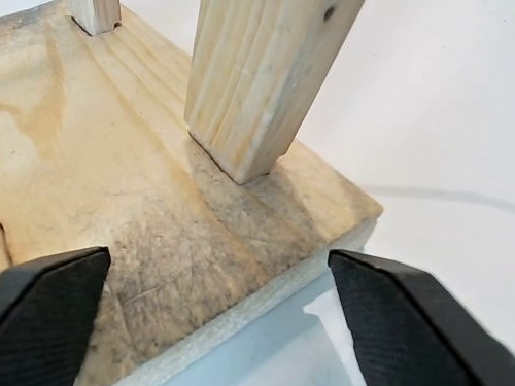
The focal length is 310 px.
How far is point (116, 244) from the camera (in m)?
0.104
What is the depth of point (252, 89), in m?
0.096
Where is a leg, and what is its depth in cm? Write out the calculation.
Pixel: (272, 59)
Edges: (198, 19), (322, 82)
Size in pixels = √((322 - 198)² + (82 - 19)²) = 139 px
Actual size ≈ 4.3 cm
Depth = focal length × actual size / size in pixels = 310 × 4.3 / 139 = 9.6 cm
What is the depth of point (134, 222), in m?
0.110
